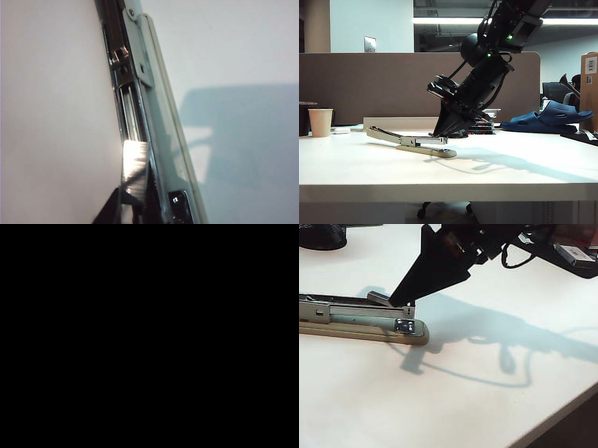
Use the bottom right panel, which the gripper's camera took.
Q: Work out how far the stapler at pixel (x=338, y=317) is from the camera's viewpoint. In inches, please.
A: The range from the camera to the stapler at pixel (x=338, y=317) is 14.1 in.
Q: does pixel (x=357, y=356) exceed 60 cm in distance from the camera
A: Nope
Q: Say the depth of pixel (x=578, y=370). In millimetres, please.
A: Looking through the camera, pixel (x=578, y=370) is about 387 mm away.
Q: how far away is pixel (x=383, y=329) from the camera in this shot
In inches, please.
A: The camera is separated from pixel (x=383, y=329) by 14.3 in.
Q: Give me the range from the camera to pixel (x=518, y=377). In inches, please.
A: The distance from the camera to pixel (x=518, y=377) is 14.1 in.
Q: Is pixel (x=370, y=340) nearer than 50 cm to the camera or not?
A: Yep
